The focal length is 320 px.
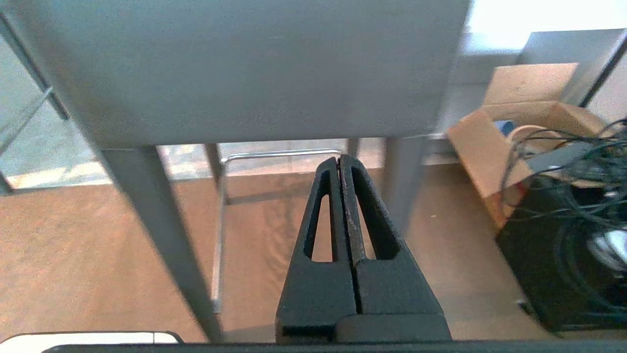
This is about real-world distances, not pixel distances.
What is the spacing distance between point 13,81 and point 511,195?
1.816 metres

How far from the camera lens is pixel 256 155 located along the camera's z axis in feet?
3.624

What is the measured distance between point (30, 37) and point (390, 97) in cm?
30.3

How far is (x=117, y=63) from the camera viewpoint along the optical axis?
0.260 m

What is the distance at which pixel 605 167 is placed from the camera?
616mm

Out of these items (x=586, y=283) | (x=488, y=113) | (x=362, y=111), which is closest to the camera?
(x=362, y=111)

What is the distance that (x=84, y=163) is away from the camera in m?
1.074

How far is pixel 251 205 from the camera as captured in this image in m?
0.950

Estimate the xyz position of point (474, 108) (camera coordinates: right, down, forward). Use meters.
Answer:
(0.567, -0.246, 1.113)

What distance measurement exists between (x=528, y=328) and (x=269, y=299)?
1.964ft

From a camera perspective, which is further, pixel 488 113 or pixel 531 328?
pixel 488 113

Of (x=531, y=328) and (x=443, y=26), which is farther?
(x=531, y=328)

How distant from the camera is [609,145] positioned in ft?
2.090

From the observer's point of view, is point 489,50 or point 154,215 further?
point 489,50

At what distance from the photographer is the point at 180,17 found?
0.241 m

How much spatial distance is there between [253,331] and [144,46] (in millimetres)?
633

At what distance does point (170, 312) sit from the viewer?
2.373ft

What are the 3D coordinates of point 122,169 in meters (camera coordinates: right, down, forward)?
(-0.209, -0.009, 0.340)

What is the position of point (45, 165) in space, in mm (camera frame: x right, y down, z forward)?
(-919, -40, 1059)

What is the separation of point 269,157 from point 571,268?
33.93 inches

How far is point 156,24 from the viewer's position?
0.796 feet

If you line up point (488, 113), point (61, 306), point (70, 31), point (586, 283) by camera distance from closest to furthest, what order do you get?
point (70, 31) < point (586, 283) < point (61, 306) < point (488, 113)

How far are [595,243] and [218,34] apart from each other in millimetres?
687
